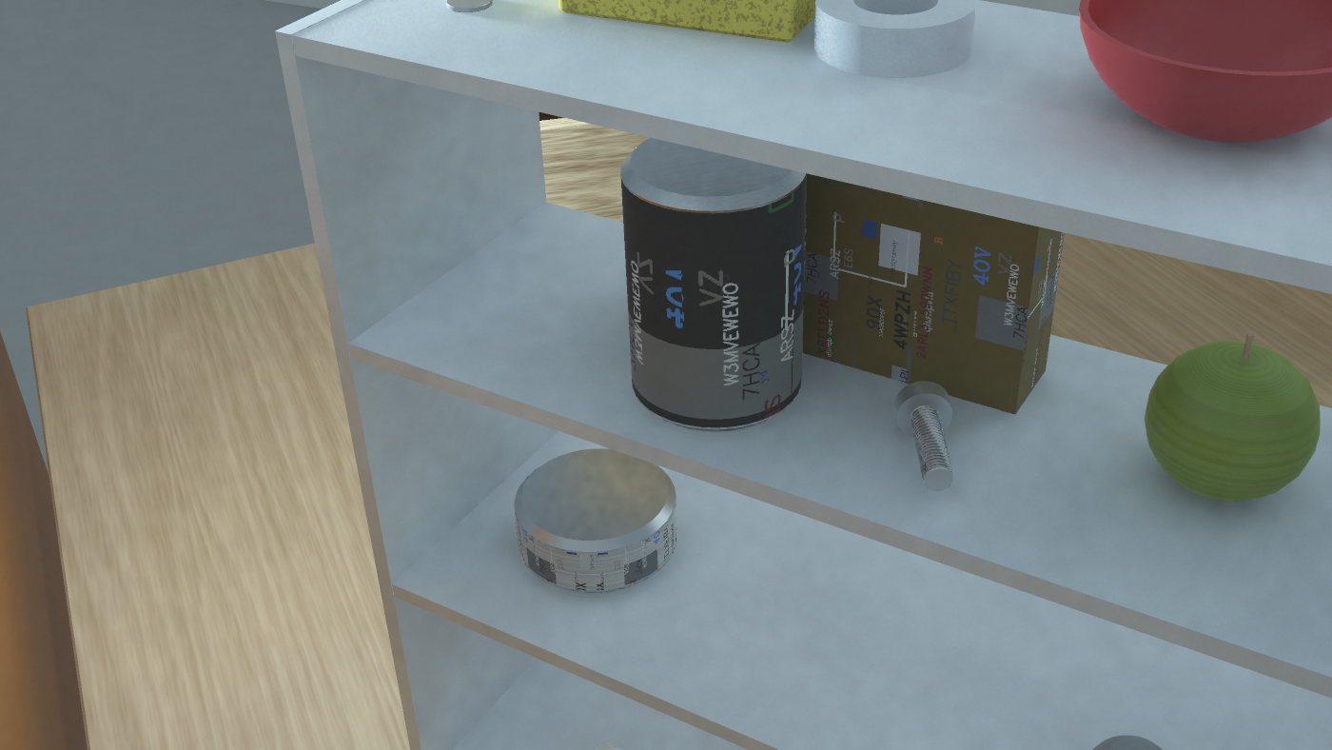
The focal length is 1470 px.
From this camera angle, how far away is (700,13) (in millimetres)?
582

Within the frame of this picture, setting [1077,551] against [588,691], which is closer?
[1077,551]

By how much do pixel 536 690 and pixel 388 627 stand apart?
14.6cm

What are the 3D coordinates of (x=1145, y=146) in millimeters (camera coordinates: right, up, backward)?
(160, 76, -489)

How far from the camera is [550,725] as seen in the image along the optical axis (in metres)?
0.879

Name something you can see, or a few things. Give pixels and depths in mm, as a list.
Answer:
- bolt [927, 428]: 585 mm

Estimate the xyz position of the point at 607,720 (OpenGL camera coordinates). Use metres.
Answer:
(-0.035, -0.207, -0.881)

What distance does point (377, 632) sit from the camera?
96.3 cm

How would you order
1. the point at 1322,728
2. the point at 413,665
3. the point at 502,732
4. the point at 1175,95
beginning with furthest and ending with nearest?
1. the point at 502,732
2. the point at 413,665
3. the point at 1322,728
4. the point at 1175,95

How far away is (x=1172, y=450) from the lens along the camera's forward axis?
550 millimetres

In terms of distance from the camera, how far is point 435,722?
0.841 metres

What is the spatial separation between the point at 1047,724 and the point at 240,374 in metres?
0.781

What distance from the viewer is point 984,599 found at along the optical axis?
0.742m

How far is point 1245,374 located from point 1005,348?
0.324 ft

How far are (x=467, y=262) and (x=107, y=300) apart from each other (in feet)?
2.350

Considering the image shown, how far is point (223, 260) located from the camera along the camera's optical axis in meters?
3.125

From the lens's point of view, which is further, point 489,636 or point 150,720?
point 150,720

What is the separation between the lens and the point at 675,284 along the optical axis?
57.5 centimetres
